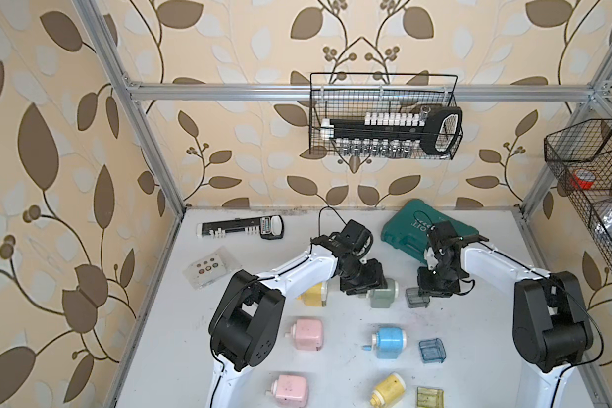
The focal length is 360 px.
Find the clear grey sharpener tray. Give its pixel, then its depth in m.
(414, 301), 1.000 m
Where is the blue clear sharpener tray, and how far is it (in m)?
(433, 351), 0.920 m
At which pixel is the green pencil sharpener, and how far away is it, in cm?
(381, 298), 95.6 cm
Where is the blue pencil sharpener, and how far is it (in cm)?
(387, 342), 85.0 cm
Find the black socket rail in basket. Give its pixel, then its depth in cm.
(437, 130), 85.0 cm
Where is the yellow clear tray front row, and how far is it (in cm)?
(428, 399), 84.5 cm
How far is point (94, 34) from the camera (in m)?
0.815
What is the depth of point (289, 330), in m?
0.885
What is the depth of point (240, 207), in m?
1.251
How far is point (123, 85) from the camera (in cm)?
90.9
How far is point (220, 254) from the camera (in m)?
1.084
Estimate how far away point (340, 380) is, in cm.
88.1
